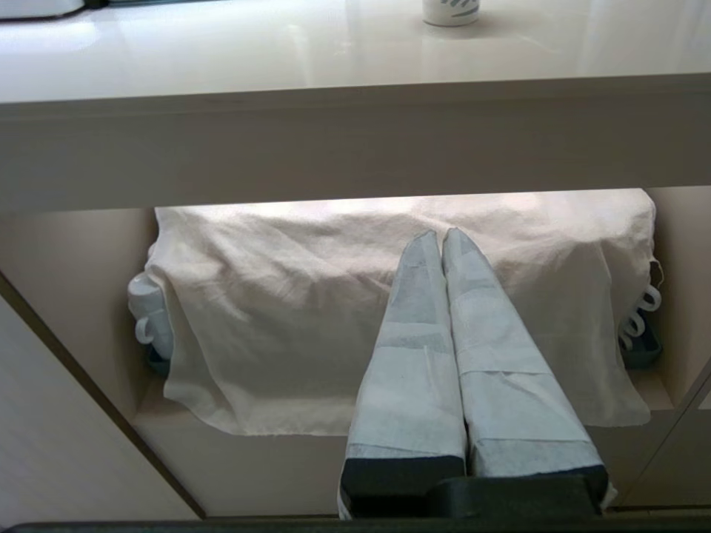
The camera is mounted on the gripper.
> Depth estimate for the surface at <535, 244>, please. (in cm)
64.0
> Estimate the distance from the camera to the surface at <153, 240>. (in cm)
79.9
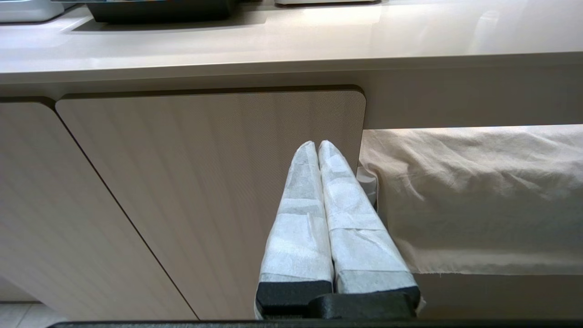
> Depth estimate for the cabinet door at pixel <205, 192>, please. (in cm)
49.5
> Estimate the distance from the camera to the surface at <221, 212>. (in cm)
53.2
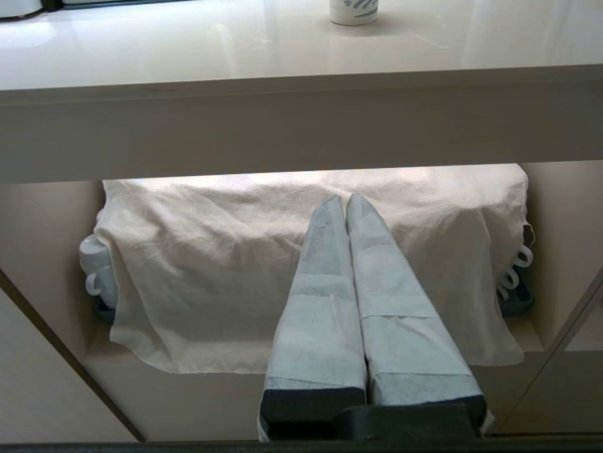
> Depth estimate for the cream cloth at pixel <208, 265>, please. (in cm)
69.6
> Estimate the distance from the camera to the pale beige tabletop at pixel <159, 43>. (in cm)
44.5
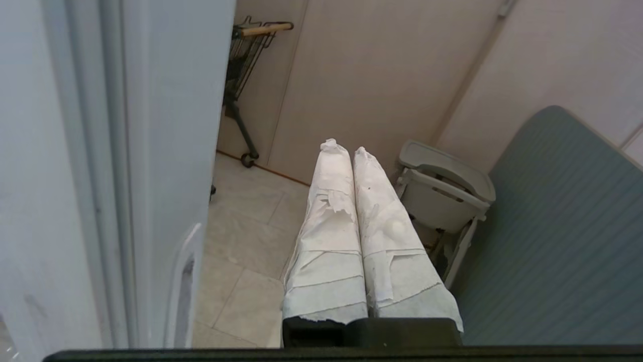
> Depth estimate for the tiled floor at pixel <241, 236>, please. (in cm)
172.5
> Estimate the distance from the camera to the wooden handle at pixel <265, 30>. (in cm)
139.8
